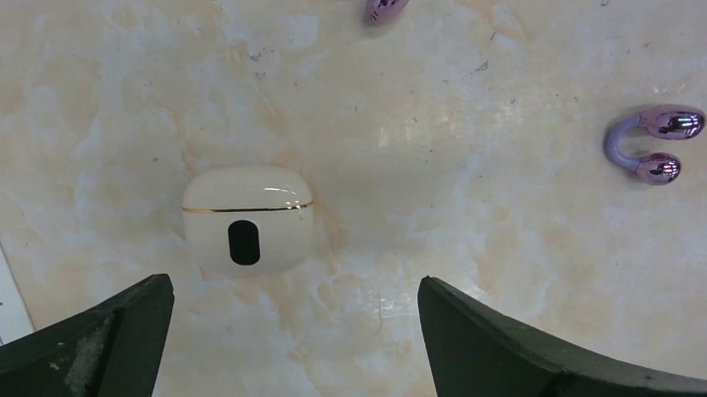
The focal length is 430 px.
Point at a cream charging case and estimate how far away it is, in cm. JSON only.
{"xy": [248, 211], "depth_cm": 16.6}
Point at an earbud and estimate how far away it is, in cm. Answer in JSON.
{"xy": [673, 121], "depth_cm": 15.1}
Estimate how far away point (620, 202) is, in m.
0.174
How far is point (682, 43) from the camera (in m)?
0.156
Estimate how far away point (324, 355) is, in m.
0.207
